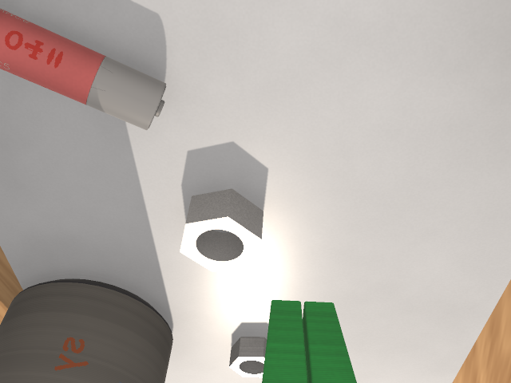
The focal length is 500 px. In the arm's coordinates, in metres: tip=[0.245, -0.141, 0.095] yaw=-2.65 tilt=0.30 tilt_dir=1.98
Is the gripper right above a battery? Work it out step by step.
Battery: at (78, 72)
Where the gripper would land: (299, 146)
Gap right in the picture ≈ -0.059 m
Gap up in the picture ≈ 0.029 m
Picture right, in the arm's axes = (cos(yaw), sin(yaw)) = (cos(-2.65), sin(-2.65)) = (-0.882, -0.472)
Picture up, in the arm's axes = (-sin(yaw), cos(yaw)) = (0.472, -0.882)
Move = gap right * picture right + gap up * picture up = -0.059 * (-0.882, -0.472) + 0.029 * (0.472, -0.882) = (0.066, 0.002) m
New position = tip + move = (0.245, -0.141) + (0.066, 0.002) = (0.311, -0.139) m
Distance to move = sqrt(0.066^2 + 0.002^2) = 0.066 m
Lined up (within 0.02 m)? 0.066 >= 0.02, so no
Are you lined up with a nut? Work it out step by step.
Nut: at (222, 244)
Where the gripper would land: (299, 146)
Gap right in the picture ≈ -0.024 m
Gap up in the picture ≈ -0.042 m
Picture right, in the arm's axes = (cos(yaw), sin(yaw)) = (cos(-2.65), sin(-2.65)) = (-0.882, -0.472)
Picture up, in the arm's axes = (-sin(yaw), cos(yaw)) = (0.472, -0.882)
Move = gap right * picture right + gap up * picture up = -0.024 * (-0.882, -0.472) + (-0.042) * (0.472, -0.882) = (0.001, 0.048) m
New position = tip + move = (0.245, -0.141) + (0.001, 0.048) = (0.246, -0.093) m
Distance to move = sqrt(0.001^2 + 0.048^2) = 0.048 m
Lined up (within 0.02 m)? 0.048 >= 0.02, so no
